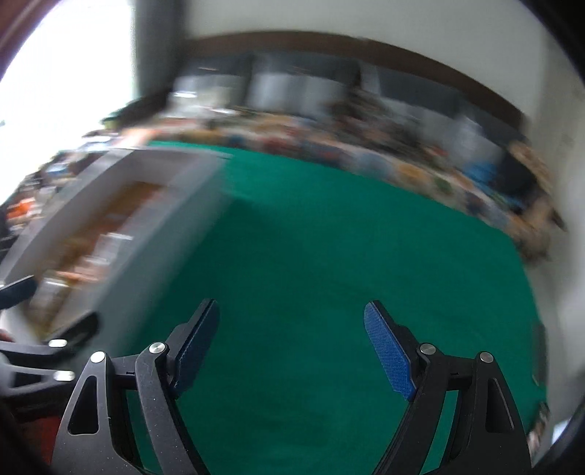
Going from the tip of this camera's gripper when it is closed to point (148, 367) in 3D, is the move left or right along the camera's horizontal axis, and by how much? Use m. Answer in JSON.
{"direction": "left", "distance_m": 0.053}

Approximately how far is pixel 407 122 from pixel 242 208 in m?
1.08

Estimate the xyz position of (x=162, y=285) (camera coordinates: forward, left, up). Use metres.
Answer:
(0.301, 0.193, -0.065)

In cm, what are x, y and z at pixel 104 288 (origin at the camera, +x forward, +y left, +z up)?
(19.6, 21.8, -5.4)

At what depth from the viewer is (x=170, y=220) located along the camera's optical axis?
0.998 ft

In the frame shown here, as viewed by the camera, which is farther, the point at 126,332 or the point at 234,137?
the point at 234,137

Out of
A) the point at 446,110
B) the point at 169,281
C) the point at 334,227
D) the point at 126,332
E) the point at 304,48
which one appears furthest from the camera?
the point at 304,48

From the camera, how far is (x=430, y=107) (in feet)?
2.95

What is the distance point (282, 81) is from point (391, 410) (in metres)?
1.44

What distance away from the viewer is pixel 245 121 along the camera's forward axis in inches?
41.50

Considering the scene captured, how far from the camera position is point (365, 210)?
18.00 inches

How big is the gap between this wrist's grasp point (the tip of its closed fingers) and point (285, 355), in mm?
157

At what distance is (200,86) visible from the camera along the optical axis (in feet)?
3.80

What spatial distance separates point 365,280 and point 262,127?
36.63 inches

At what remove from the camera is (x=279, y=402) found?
0.21 metres

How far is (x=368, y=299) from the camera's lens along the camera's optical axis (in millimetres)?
311

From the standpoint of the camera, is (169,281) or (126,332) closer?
(126,332)

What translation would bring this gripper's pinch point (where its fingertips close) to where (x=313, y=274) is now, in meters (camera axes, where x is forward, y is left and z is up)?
(0.207, -0.036, -0.012)

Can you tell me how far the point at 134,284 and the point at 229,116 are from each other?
3.570 ft

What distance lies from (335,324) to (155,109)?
5.951 ft

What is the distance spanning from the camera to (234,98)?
1192mm

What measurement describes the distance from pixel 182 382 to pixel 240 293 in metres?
0.24

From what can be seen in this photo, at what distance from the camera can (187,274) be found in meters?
0.32

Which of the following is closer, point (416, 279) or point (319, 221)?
point (416, 279)

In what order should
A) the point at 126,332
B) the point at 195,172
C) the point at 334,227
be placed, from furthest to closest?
the point at 334,227 > the point at 195,172 > the point at 126,332

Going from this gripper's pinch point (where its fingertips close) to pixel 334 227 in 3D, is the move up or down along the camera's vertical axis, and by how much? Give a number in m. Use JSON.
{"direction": "up", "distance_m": 0.065}

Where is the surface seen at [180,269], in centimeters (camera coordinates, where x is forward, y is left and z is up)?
(32.4, 17.2, -4.2)
